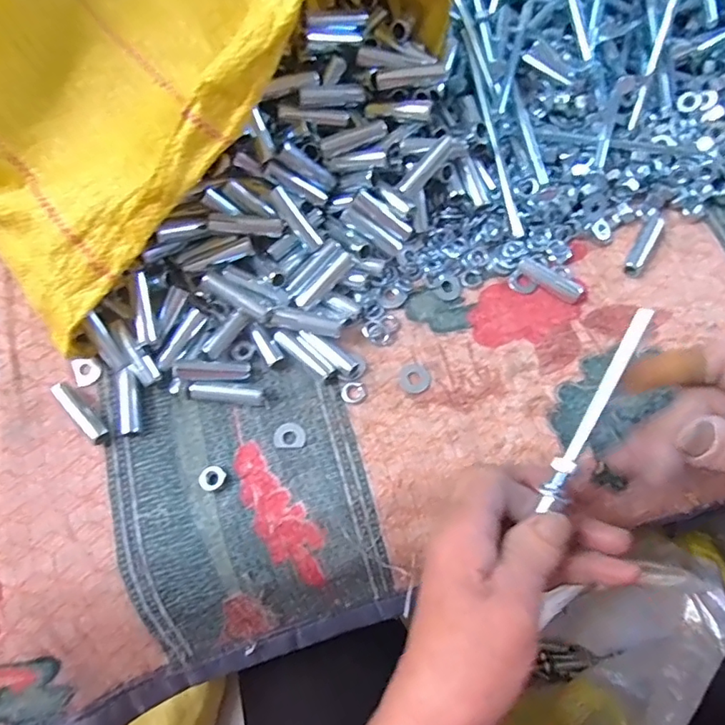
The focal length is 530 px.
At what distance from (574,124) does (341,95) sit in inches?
6.30

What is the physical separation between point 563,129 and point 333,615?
0.349 m

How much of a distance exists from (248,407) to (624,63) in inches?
13.20

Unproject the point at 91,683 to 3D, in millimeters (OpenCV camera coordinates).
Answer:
(-151, 179, 294)

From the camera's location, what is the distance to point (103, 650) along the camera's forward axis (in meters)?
0.292

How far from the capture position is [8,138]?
1.007 feet

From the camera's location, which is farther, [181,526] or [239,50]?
[181,526]

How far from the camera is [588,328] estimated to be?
0.336 m

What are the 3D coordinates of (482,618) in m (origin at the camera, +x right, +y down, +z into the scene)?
(0.049, 0.106, 0.219)

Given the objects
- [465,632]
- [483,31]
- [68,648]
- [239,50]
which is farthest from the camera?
[483,31]

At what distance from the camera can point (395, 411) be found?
316 millimetres

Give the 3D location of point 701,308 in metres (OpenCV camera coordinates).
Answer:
(0.212, -0.034, 0.332)

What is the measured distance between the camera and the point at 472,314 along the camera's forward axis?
0.342 metres

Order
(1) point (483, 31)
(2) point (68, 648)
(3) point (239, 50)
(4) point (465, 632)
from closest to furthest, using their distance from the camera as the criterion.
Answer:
(4) point (465, 632) < (3) point (239, 50) < (2) point (68, 648) < (1) point (483, 31)

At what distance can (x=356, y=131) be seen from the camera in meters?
0.328

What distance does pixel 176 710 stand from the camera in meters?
0.625

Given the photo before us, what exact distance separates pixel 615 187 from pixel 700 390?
166 mm

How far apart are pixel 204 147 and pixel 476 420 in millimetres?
212

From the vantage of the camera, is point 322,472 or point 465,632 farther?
point 322,472

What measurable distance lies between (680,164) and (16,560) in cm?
46.8

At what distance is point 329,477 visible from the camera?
0.300m

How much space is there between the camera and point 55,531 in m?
0.284

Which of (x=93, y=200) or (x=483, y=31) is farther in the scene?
(x=483, y=31)
